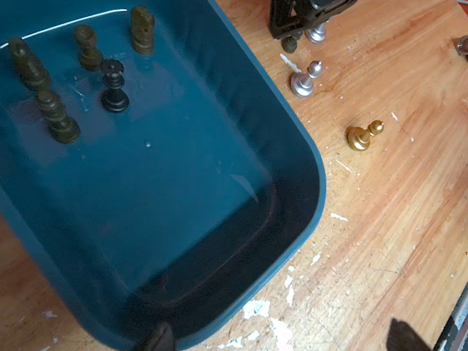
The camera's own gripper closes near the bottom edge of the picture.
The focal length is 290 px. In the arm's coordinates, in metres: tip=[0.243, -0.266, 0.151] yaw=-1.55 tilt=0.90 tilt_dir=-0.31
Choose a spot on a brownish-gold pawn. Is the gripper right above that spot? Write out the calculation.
Brownish-gold pawn: pixel (360, 136)
Spot straight below the gripper: (228, 318)
Offset right in the image ≈ 0.140 m
Offset up in the image ≈ 0.149 m
Image right, in the arm's axes = (cos(yaw), sin(yaw)) = (cos(-1.55), sin(-1.55)) = (0.021, -1.000)
Image up, in the arm's axes = (-sin(yaw), cos(yaw)) = (1.000, 0.021)
Move = offset right · image right + offset up · image up = 0.140 · (0.021, -1.000) + 0.149 · (1.000, 0.021) = (0.152, -0.137) m
New position = tip + move = (0.243, -0.266) + (0.152, -0.137) = (0.395, -0.403) m
Distance to move = √(0.152² + (-0.137)²) = 0.205 m
Lined up (within 0.02 m)? 0.205 ≥ 0.02, so no
